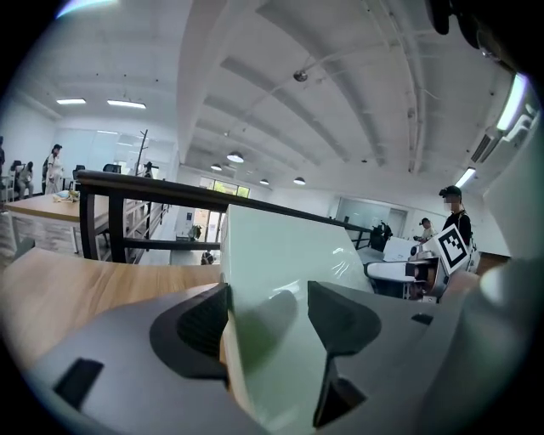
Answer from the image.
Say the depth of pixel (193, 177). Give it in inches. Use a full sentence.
Relative to the camera, pixel (193, 177) sits at a depth of 244.8 in.
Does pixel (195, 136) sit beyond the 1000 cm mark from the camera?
No
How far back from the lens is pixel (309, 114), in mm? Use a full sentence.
Pixel (309, 114) sits 3005 mm from the camera.
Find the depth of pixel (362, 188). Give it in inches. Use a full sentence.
Pixel (362, 188) has a depth from the camera of 186.2 in.
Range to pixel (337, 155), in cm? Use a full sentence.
From the lens, pixel (337, 155) is about 457.6 cm away.
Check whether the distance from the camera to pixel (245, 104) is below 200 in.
Yes
